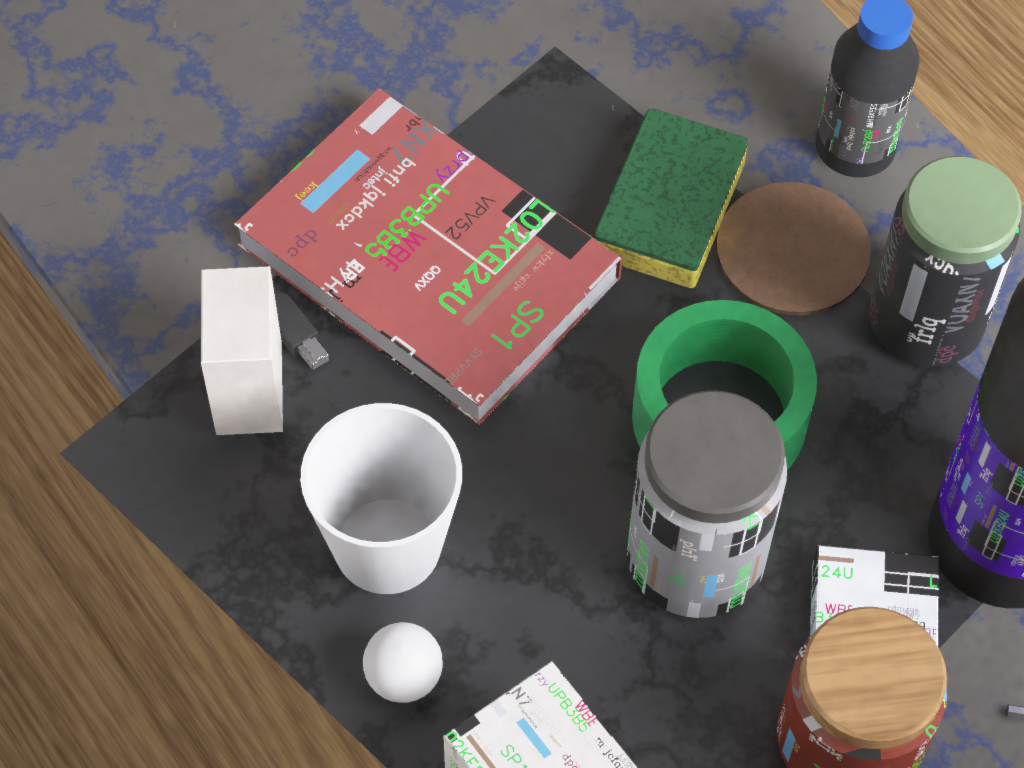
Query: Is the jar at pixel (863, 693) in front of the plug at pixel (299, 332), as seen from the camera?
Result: yes
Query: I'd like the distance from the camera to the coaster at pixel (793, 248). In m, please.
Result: 1.41 m
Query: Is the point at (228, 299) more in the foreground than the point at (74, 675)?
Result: yes
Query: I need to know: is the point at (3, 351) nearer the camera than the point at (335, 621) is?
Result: no
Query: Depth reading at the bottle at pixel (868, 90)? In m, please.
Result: 1.37 m
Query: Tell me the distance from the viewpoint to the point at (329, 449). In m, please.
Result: 1.27 m
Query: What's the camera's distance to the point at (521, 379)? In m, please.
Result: 1.37 m
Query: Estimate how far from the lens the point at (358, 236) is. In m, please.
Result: 1.39 m
